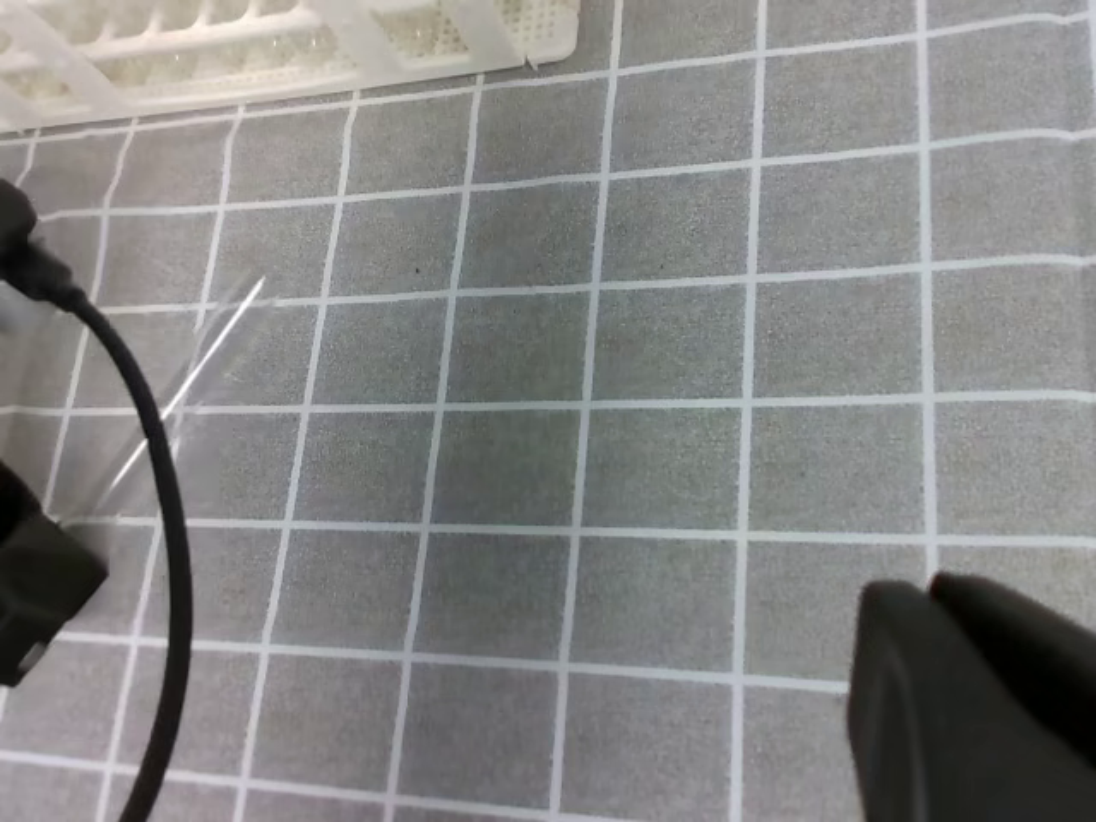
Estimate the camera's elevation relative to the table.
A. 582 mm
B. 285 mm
B. 285 mm
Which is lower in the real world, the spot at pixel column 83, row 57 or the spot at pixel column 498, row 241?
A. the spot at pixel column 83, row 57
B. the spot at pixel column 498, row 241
B. the spot at pixel column 498, row 241
